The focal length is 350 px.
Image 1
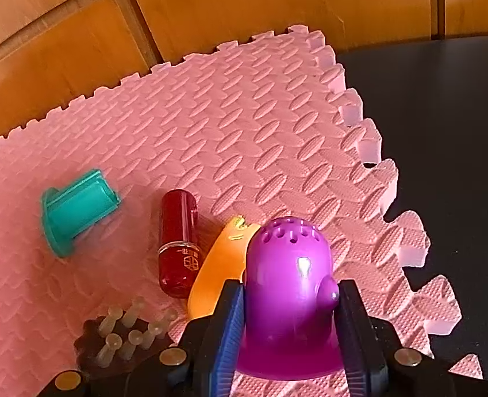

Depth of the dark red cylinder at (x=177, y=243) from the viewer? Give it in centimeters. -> 20.2 centimetres or so.
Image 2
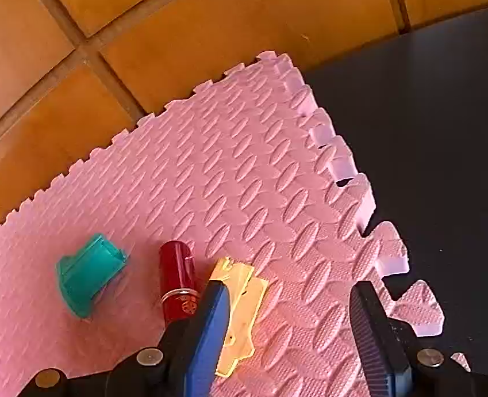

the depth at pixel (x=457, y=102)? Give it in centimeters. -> Looks like 27.0 centimetres.
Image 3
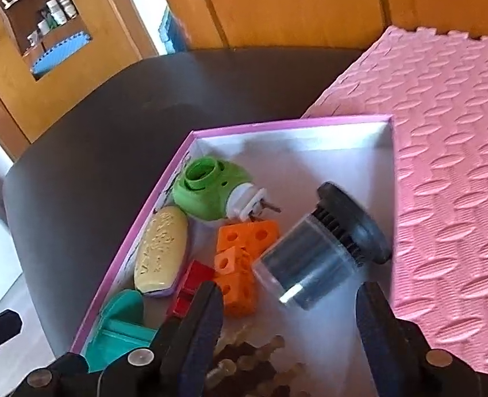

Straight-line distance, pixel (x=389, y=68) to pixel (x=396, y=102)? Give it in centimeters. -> Close to 7.5 centimetres.
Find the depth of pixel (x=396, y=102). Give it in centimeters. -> Pixel (x=396, y=102) sits about 31.1 centimetres away.
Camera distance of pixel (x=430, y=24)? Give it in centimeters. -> Around 40.0 centimetres.
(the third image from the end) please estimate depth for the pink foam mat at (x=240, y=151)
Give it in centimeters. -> It's about 27.7 centimetres away.
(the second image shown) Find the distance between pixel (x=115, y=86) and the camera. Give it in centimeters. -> It's 44.2 centimetres away.
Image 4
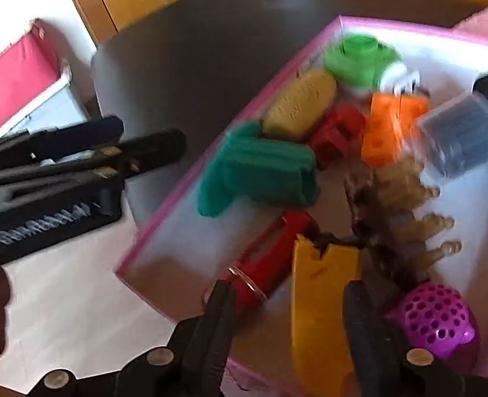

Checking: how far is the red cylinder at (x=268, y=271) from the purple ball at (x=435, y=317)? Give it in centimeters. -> Just about 8.7 centimetres.
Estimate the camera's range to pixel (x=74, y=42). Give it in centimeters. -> The camera is 156.7 centimetres from pixel (x=74, y=42).
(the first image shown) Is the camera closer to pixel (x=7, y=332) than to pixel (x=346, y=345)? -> nope
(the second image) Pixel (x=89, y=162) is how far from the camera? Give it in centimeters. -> Around 47.4 centimetres.
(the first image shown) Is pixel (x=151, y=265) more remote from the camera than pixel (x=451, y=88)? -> nope
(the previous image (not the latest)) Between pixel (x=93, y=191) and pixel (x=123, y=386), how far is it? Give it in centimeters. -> Looks like 45.5 centimetres.
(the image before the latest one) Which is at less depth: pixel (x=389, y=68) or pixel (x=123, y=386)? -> I'd say pixel (x=123, y=386).
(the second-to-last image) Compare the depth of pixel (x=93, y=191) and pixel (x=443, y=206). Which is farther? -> I'd go with pixel (x=93, y=191).
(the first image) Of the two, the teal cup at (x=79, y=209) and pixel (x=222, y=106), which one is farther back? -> Pixel (x=222, y=106) lies farther out.
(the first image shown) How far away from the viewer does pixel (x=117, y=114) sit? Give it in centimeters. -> Looks like 38.3 centimetres.
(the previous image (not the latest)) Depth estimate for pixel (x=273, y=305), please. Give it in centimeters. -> That's 21.0 centimetres.
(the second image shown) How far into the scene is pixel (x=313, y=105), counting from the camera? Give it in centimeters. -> Approximately 32.8 centimetres.
